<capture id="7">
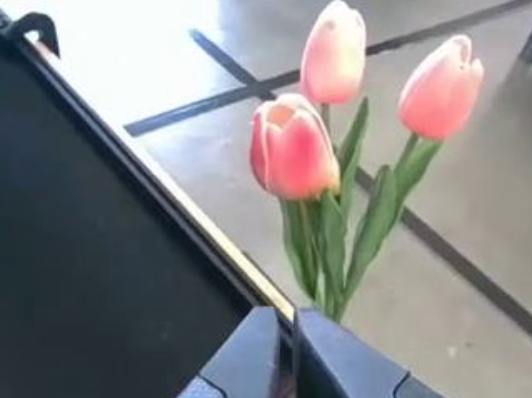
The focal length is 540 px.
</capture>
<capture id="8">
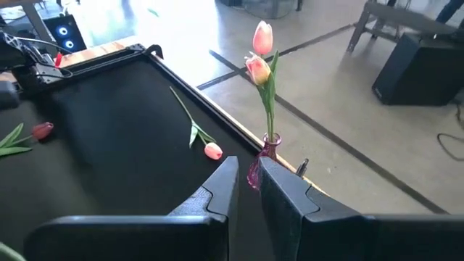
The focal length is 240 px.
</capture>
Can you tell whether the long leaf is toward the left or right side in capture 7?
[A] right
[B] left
[A]
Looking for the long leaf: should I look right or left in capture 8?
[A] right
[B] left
[B]
